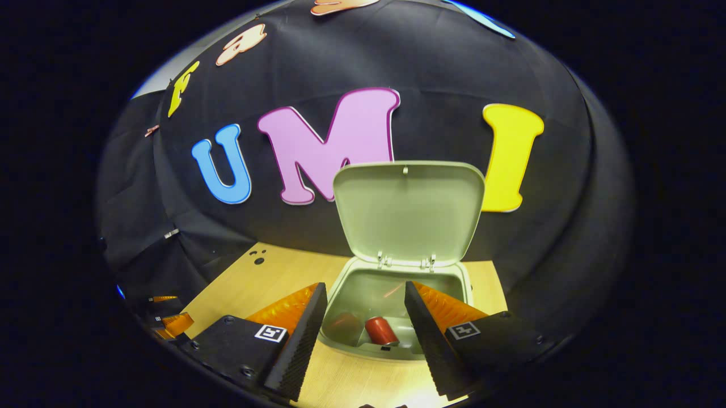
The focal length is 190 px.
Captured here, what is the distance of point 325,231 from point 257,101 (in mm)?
490

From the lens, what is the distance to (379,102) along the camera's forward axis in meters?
0.290

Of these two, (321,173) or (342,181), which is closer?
(342,181)

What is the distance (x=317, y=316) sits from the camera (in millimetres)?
105

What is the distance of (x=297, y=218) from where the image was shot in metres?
0.559

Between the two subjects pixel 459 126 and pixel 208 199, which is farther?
pixel 208 199

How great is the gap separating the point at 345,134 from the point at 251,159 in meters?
0.297

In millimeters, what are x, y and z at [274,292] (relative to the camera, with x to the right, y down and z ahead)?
(-318, 335, 533)

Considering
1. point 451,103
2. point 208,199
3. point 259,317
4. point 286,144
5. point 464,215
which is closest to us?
point 259,317

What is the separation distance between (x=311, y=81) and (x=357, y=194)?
30.9cm

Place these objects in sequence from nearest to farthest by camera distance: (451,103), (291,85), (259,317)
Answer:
(259,317) → (451,103) → (291,85)

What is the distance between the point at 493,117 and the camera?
0.240 metres

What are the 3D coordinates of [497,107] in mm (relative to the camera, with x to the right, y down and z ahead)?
(259, -225, 222)

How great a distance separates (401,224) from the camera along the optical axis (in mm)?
250

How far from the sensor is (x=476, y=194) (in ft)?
0.612

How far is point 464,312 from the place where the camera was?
85mm

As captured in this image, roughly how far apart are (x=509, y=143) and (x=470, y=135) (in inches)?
3.70

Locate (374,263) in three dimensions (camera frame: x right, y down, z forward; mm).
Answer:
(19, 109, 313)

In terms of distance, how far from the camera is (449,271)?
0.260m

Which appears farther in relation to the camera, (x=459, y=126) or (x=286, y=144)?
(x=286, y=144)

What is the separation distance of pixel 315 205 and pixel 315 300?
405 mm

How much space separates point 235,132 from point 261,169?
163 mm

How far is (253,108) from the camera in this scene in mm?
337
